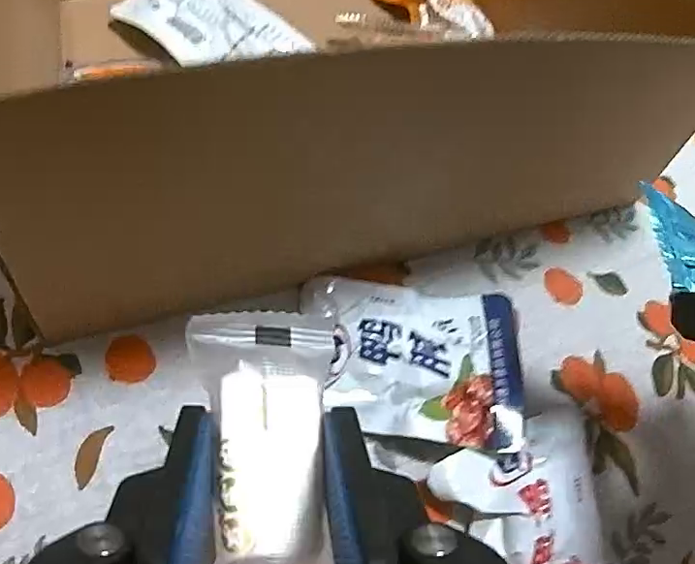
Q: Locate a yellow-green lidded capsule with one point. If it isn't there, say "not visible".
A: not visible
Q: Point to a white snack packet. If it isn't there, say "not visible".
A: (265,465)
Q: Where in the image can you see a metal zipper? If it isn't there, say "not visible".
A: not visible
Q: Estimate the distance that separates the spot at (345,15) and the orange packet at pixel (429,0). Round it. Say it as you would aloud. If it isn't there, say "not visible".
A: two inches
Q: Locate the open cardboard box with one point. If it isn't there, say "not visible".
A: (279,155)
